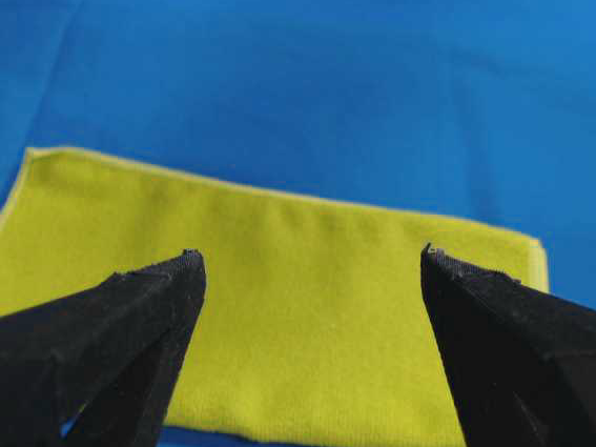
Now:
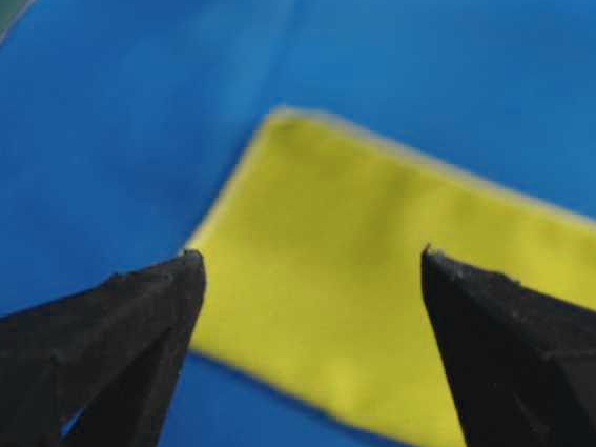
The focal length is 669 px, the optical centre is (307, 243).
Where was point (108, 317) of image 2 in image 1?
on the gripper
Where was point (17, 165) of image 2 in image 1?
out of view
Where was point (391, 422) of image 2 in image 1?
hidden
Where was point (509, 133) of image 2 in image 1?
[264, 131]
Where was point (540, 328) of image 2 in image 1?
on the gripper
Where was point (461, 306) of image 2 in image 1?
on the gripper
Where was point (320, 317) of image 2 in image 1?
hidden
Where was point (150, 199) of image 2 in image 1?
out of view
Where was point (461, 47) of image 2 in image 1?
[219, 66]
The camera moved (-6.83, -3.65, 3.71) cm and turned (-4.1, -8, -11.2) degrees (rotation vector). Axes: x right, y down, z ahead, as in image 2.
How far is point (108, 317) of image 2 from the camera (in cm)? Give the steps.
In image 1: it moves with the camera, so can't triangulate
Depth by eye ≈ 11.2 cm
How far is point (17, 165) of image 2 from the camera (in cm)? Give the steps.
In image 1: out of view, so can't triangulate
Depth by eye ≈ 36.1 cm
